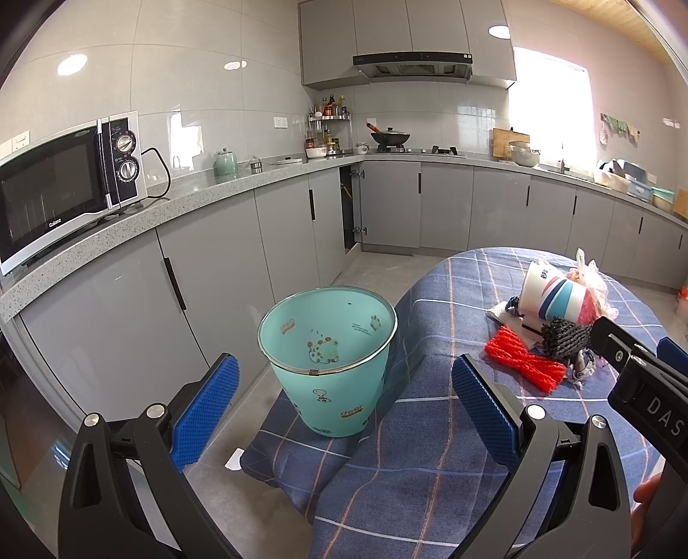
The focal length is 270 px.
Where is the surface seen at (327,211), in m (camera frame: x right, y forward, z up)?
(-0.092, 1.385, 0.383)

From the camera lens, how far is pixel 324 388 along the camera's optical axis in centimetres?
34.1

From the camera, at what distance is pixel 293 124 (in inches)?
73.10

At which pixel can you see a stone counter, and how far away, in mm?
[128, 215], 422 mm

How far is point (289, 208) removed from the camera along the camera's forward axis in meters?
1.04

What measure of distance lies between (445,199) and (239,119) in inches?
58.46

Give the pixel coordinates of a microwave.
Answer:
(64, 185)

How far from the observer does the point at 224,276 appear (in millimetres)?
749

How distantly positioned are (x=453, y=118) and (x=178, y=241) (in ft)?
7.53

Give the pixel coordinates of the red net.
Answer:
(522, 359)

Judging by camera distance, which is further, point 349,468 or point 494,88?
point 494,88

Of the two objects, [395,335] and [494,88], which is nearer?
[395,335]

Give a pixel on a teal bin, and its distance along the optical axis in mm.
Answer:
[328,359], 567 mm

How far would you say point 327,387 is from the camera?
340mm

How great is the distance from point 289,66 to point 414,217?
1618 millimetres

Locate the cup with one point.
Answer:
(552, 297)

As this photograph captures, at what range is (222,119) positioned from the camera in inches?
46.84

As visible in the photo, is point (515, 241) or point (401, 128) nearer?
point (515, 241)

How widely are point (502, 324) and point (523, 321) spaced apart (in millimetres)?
51

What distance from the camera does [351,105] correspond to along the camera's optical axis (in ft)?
6.82

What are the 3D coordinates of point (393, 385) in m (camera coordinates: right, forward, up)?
(0.071, 0.361, -0.149)

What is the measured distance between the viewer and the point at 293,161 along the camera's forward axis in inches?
53.26
